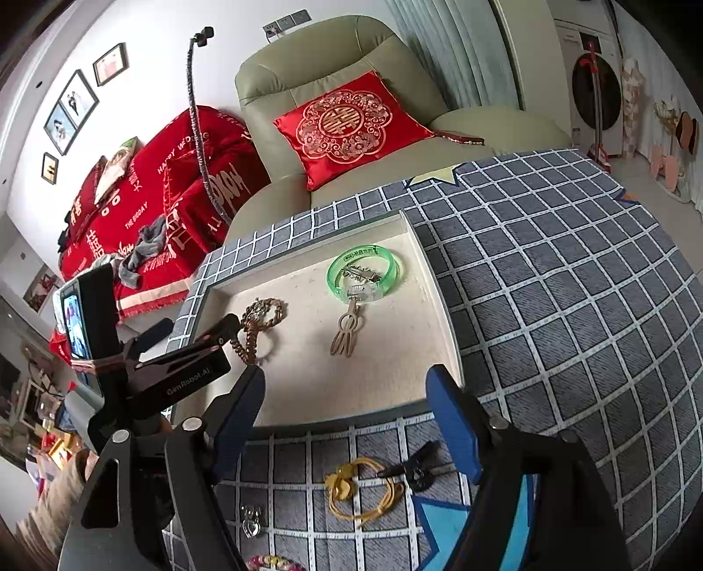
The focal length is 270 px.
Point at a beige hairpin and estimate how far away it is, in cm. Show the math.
Pixel: (345, 334)
Edges: (340, 354), (357, 302)
Apparent span = sqrt((357 - 340)^2 + (354 - 302)^2) = 55 px
Actual span ≈ 5.4 cm
Distance = focal length * actual span / apparent span = 270 * 5.4 / 55 = 26.5 cm
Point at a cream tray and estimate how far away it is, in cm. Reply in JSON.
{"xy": [407, 322], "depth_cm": 23.4}
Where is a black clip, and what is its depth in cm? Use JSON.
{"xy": [413, 470], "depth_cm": 14.9}
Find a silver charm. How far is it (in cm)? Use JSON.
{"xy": [251, 523], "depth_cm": 16.7}
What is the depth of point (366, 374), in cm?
22.0
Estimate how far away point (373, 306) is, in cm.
26.0
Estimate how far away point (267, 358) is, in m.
0.27
